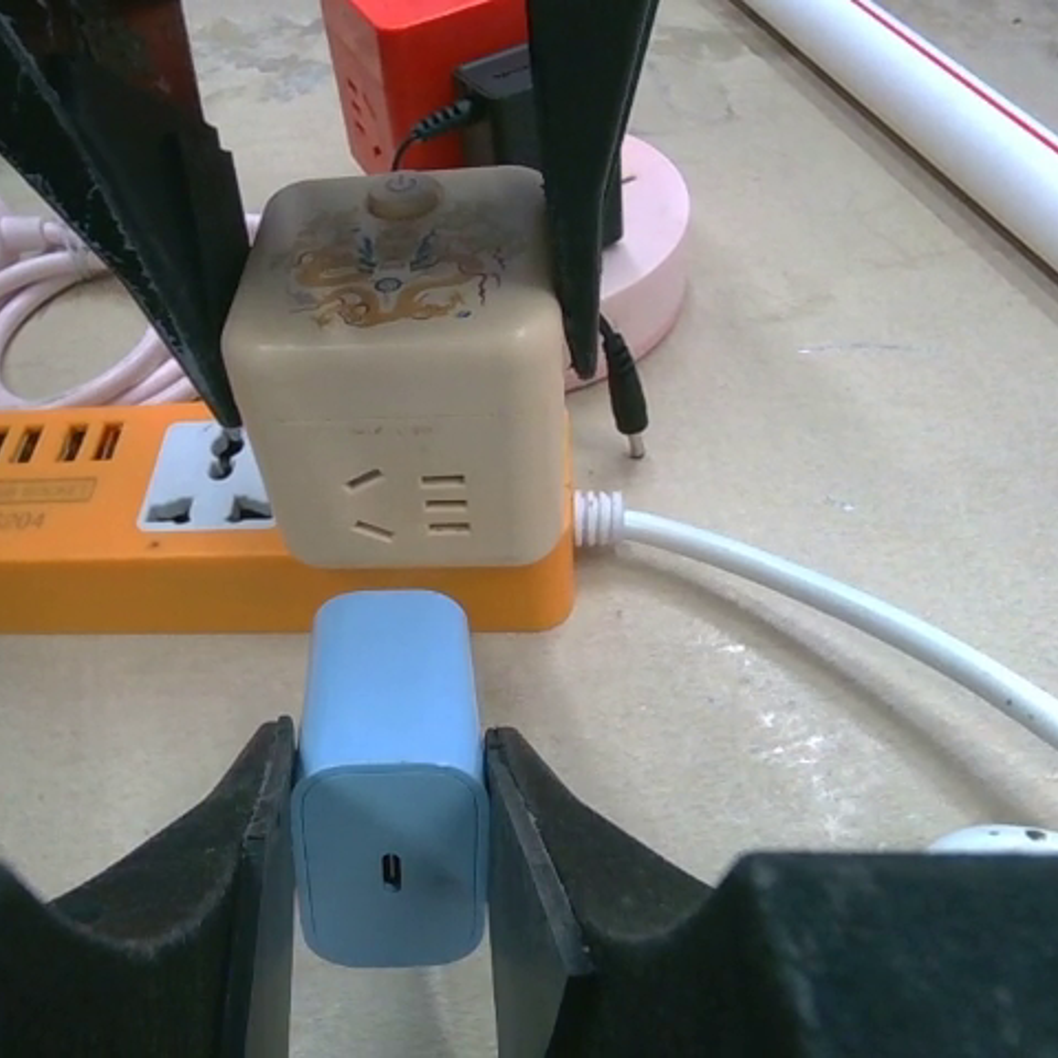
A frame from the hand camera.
<question>If the arm slides the black adapter to the left in the image, does that move it toward or away from the orange power strip?
a. away from
b. toward</question>
<answer>b. toward</answer>
<question>If the image were mirrored left to right before planning, on which side, left or right, would the orange power strip appear?
a. left
b. right</question>
<answer>b. right</answer>
<question>If this image loads line by line from the bottom up, which of the cream cube socket or the orange power strip appears on screen first?
a. the orange power strip
b. the cream cube socket</question>
<answer>a. the orange power strip</answer>
<question>Considering only the black adapter and the cream cube socket, is the black adapter in the foreground or the background?
a. the foreground
b. the background</question>
<answer>b. the background</answer>
<question>If this picture were rotated 90 degrees clockwise, which of the orange power strip or the cream cube socket would be further left?
a. the orange power strip
b. the cream cube socket</question>
<answer>a. the orange power strip</answer>
